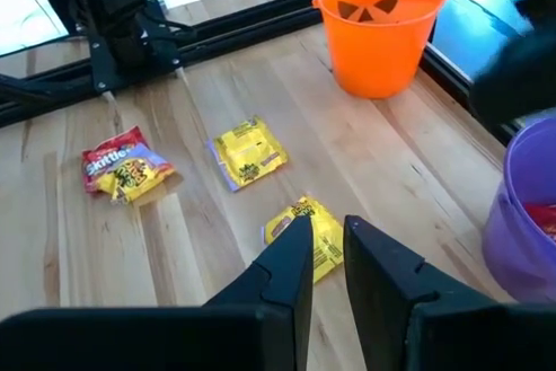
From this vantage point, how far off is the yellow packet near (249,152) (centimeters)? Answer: It's 42.9 cm away.
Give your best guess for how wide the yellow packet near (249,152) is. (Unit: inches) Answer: That'd be about 2.8 in.
